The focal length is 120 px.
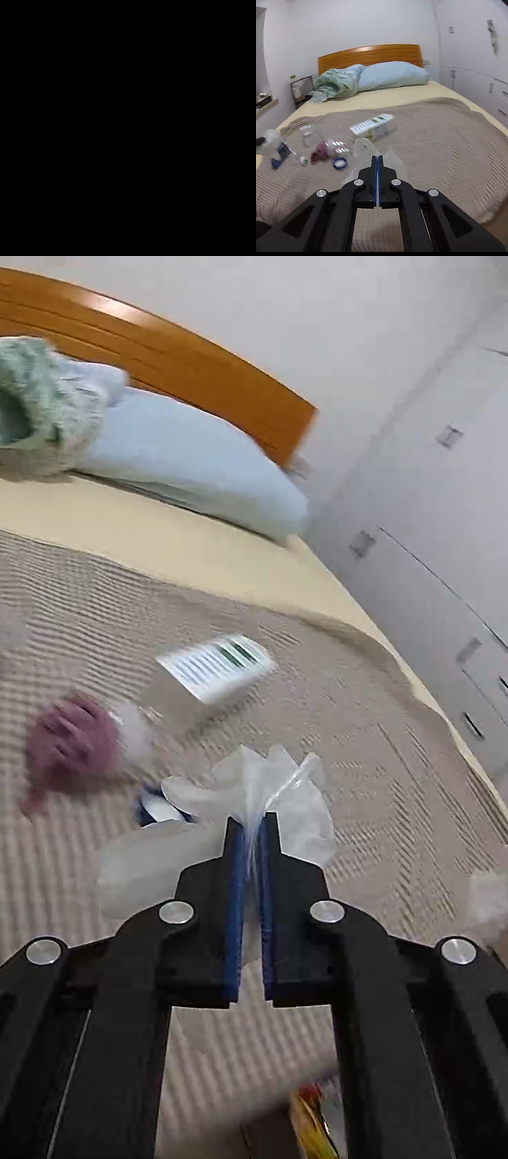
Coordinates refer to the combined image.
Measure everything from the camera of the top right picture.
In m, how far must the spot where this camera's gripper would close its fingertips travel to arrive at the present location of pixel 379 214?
0.208

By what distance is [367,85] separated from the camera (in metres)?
1.225

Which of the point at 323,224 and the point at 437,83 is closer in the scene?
the point at 323,224

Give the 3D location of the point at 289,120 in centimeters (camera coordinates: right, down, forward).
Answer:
(-80.6, -5.1, 81.1)

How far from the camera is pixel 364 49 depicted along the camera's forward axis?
63.45 inches

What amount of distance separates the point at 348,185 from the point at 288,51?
2448mm

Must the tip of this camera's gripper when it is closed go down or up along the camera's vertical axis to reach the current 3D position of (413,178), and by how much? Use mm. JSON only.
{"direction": "down", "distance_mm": 117}

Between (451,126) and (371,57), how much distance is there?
165.9cm

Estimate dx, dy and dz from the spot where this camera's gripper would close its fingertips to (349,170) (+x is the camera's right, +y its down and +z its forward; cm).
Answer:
(-10.3, 10.8, 23.3)

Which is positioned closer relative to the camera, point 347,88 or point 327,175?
point 327,175

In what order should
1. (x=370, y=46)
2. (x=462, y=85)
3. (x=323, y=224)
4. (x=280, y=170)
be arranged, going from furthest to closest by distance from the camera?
(x=370, y=46) > (x=462, y=85) > (x=280, y=170) > (x=323, y=224)

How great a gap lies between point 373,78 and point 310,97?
1.258 metres

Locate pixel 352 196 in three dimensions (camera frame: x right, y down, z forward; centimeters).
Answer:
(-1.9, 4.5, 6.6)

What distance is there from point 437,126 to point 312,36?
90.00 inches

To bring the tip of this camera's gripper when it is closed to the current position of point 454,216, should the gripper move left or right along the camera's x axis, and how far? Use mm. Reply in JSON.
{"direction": "right", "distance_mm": 51}

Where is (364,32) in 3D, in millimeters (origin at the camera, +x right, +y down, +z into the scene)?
(-265, -1556, 1488)

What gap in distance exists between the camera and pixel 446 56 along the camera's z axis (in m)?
1.566

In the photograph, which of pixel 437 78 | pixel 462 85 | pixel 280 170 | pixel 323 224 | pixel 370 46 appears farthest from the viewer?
pixel 437 78

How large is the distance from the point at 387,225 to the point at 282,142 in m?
0.558

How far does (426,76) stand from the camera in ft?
4.145

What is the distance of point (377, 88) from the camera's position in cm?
127.6

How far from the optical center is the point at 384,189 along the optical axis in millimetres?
78

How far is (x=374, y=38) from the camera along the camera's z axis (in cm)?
157.0

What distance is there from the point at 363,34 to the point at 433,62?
135.1cm

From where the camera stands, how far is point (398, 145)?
1.533ft

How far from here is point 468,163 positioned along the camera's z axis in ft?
1.084

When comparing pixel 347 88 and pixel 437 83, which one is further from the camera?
pixel 437 83
